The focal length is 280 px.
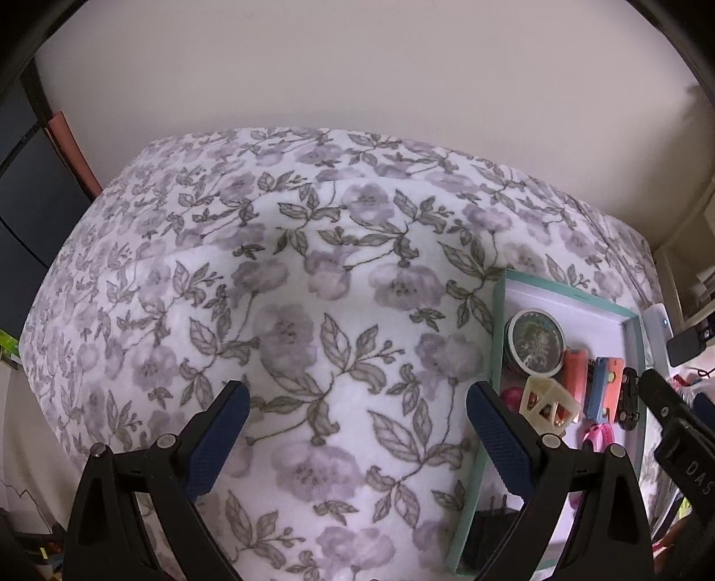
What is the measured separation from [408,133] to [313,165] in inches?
7.02

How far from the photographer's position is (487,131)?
348 millimetres

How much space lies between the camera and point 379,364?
24.3cm

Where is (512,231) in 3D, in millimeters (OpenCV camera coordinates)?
(203, -98, 307)

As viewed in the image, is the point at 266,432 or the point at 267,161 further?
the point at 267,161

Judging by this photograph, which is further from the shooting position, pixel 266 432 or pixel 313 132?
pixel 313 132

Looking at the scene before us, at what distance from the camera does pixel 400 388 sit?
23.3 cm

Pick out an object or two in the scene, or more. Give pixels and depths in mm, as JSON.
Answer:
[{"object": "bed", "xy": [312, 313], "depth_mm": 268}]

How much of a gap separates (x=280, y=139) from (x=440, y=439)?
51.9 centimetres

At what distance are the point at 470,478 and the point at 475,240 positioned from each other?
0.838 ft

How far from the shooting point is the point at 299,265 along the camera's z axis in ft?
0.962

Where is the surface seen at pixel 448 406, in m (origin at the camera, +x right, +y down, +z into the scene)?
(0.082, 0.088, 0.223)

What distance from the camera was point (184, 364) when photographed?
24.6 centimetres

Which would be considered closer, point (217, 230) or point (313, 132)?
point (217, 230)

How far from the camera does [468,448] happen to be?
0.204 m

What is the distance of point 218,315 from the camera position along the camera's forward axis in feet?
0.886

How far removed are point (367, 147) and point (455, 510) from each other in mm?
488

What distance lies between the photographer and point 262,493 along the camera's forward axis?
19.1cm
